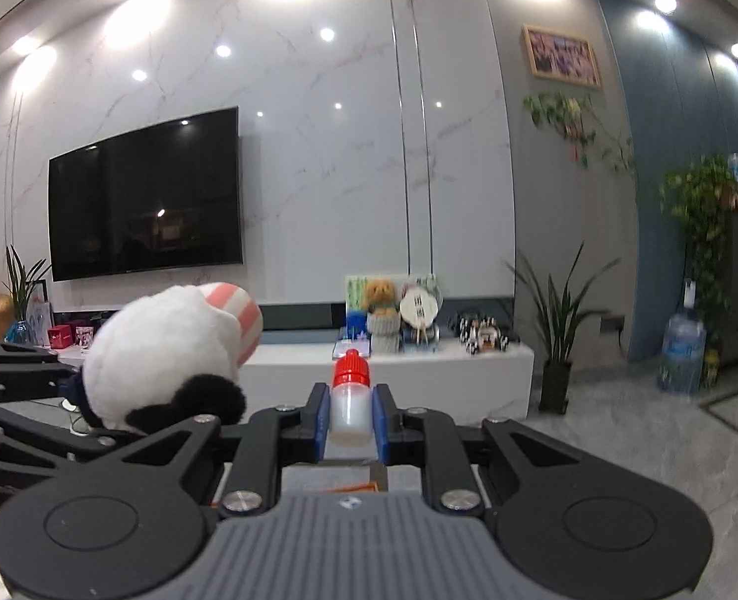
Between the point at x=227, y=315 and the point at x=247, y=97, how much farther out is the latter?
approximately 1.3 m

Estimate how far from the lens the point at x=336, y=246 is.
approximately 1.6 m

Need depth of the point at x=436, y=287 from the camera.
approximately 1.6 m

